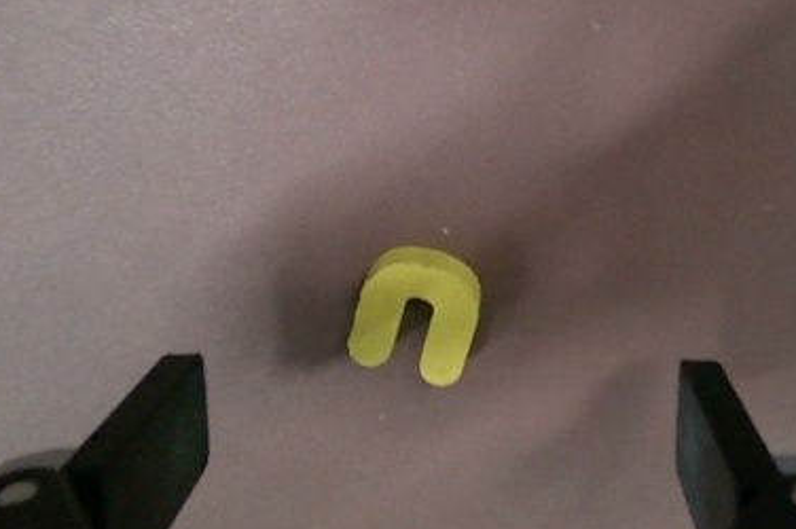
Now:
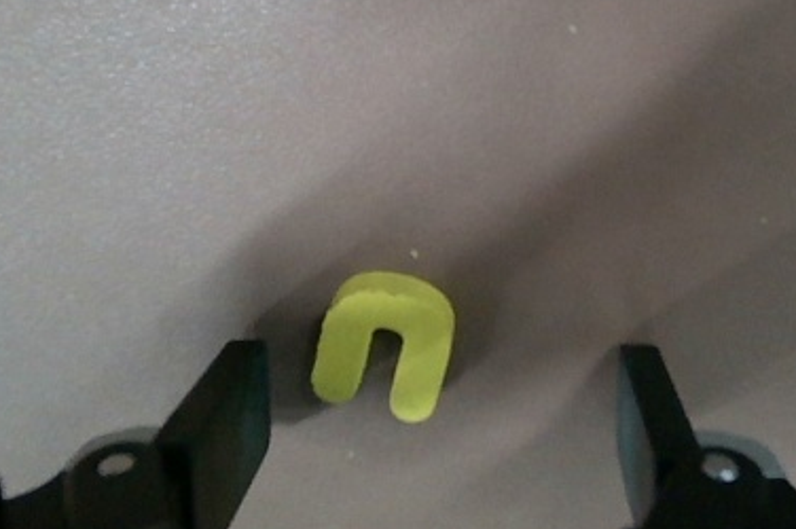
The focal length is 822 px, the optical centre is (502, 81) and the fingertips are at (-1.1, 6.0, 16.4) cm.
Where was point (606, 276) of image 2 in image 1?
[626, 254]
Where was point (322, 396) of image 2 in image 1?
[357, 360]
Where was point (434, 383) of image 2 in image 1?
[462, 350]
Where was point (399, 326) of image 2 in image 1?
[430, 297]
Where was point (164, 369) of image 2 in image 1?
[212, 332]
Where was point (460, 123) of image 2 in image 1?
[491, 111]
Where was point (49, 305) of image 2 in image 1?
[109, 271]
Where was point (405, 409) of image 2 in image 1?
[434, 374]
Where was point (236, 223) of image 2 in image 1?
[281, 198]
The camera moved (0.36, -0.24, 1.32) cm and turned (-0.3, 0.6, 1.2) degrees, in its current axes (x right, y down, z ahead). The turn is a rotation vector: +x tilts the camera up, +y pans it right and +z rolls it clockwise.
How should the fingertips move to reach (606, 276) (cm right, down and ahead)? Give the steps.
In image 1: (626, 254)
Lens distortion: small
With the camera's turn undone = (626, 254) rotated by (0.3, -0.6, -1.2) degrees = (621, 247)
Parallax in y = 247 − 276 = -29 px
Pixels from centre = 247 − 81 = 166 px
Depth = (focal length × move down − pixels from centre × move ahead) ÷ parallax = (822 × (-0.24) − 166 × 1.32) ÷ (-29) = (-197.28 − 219.12) ÷ (-29) = -416.4 ÷ (-29) = 14.4 cm
Right of the camera = (x − centre x) × depth ÷ focal length = (606 − 502) × 14.4 ÷ 822 = 1.8 cm
Down from the camera = (y − centre y) × depth ÷ focal length = (276 − 81) × 14.4 ÷ 822 = 3.4 cm
Offset = (right, down, depth) − fingertips = (1.8, 3.4, 14.4) − (-1.1, 6.0, 16.4) = (2.9, -2.6, -2.0) cm
Would closing now pinch that exact spot? no
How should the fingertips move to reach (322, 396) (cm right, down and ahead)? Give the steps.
In image 1: (357, 360)
Lens distortion: small
With the camera's turn undone = (357, 360) rotated by (0.3, -0.6, -1.2) degrees = (354, 359)
Parallax in y = 359 − 396 = -37 px
Pixels from centre = 359 − 81 = 278 px
Depth = (focal length × move down − pixels from centre × move ahead) ÷ parallax = (822 × (-0.24) − 278 × 1.32) ÷ (-37) = (-197.28 − 366.96) ÷ (-37) = -564.24 ÷ (-37) = 15.2 cm
Right of the camera = (x − centre x) × depth ÷ focal length = (322 − 502) × 15.2 ÷ 822 = -3.3 cm
Down from the camera = (y − centre y) × depth ÷ focal length = (396 − 81) × 15.2 ÷ 822 = 5.8 cm
Offset = (right, down, depth) − fingertips = (-3.3, 5.8, 15.2) − (-1.1, 6.0, 16.4) = (-2.2, -0.2, -1.2) cm
Would closing now pinch that exact spot? maybe
